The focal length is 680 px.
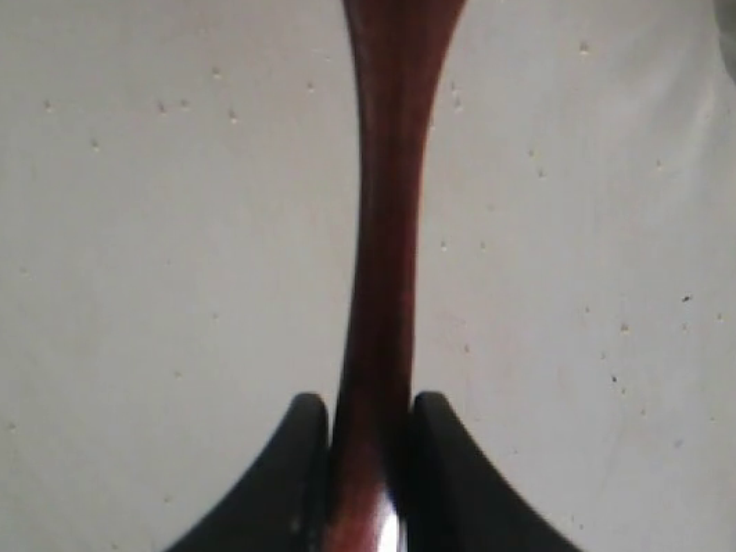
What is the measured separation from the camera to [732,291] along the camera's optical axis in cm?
29.1

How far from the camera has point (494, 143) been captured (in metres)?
0.24

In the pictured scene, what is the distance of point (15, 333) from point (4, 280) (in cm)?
1.9

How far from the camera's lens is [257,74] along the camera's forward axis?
0.21 m

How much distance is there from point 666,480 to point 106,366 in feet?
0.84

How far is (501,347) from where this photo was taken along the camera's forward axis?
0.27 meters

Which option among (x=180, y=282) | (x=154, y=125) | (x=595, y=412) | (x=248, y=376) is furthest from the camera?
(x=595, y=412)

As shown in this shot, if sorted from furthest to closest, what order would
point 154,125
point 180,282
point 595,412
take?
point 595,412, point 180,282, point 154,125

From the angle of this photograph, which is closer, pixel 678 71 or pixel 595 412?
pixel 678 71

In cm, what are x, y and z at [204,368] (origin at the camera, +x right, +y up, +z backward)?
(-5.8, -3.3, -24.4)

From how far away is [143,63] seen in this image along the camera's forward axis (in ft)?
0.66

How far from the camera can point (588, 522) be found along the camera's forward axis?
32.5 cm

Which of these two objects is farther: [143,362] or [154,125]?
[143,362]

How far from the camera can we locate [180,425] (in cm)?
25.1

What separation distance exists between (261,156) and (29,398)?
11.3 centimetres

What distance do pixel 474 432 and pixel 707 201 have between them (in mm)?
131

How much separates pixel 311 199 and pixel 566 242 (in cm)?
10.1

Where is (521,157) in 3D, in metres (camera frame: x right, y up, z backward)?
(0.055, 0.042, -0.242)

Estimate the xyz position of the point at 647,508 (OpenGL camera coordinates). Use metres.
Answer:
(0.134, -0.111, -0.332)

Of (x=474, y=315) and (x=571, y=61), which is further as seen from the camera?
(x=474, y=315)

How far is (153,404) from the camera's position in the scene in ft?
0.80

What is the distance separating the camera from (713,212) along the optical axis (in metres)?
0.27

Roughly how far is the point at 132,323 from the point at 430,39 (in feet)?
0.55
